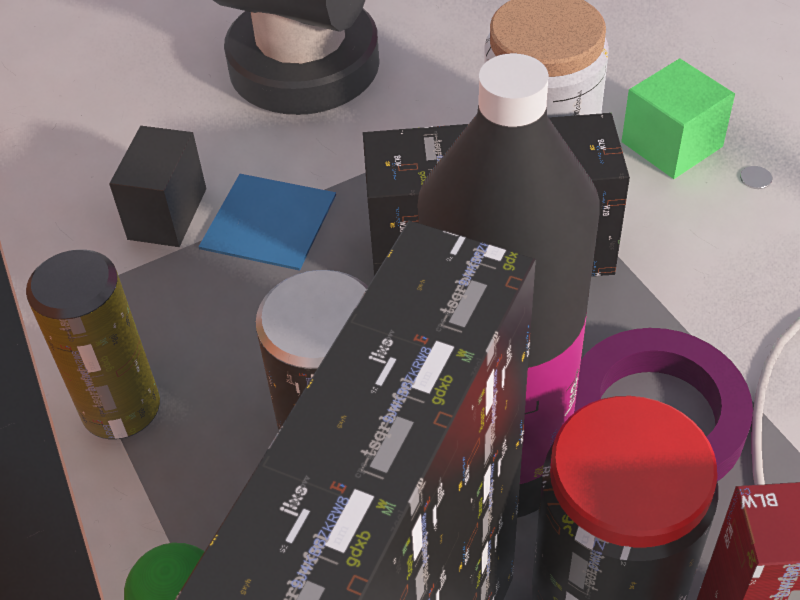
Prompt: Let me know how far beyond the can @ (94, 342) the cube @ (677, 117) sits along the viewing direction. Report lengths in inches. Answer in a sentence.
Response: That's about 6.9 in.

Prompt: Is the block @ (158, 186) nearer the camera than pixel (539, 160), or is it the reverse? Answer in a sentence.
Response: Pixel (539, 160) is the nearer one.

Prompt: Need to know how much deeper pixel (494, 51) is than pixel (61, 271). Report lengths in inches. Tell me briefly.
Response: by 5.2 in

